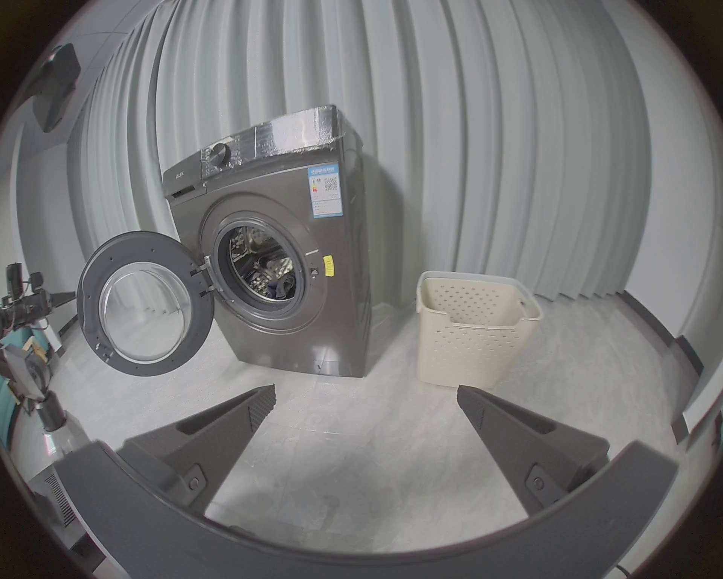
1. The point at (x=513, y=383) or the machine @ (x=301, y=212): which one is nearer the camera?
the machine @ (x=301, y=212)
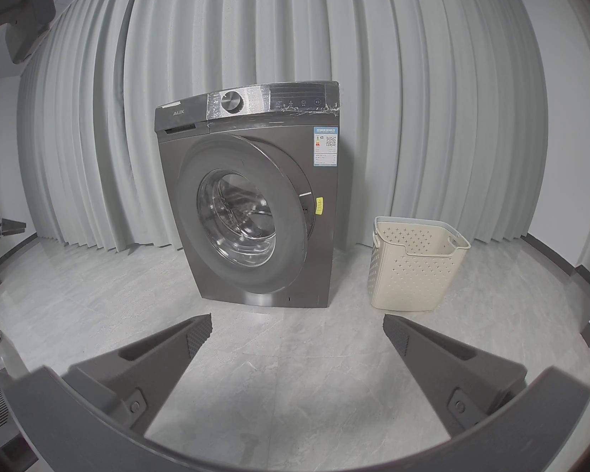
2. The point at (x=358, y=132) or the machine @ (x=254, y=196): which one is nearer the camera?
the machine @ (x=254, y=196)
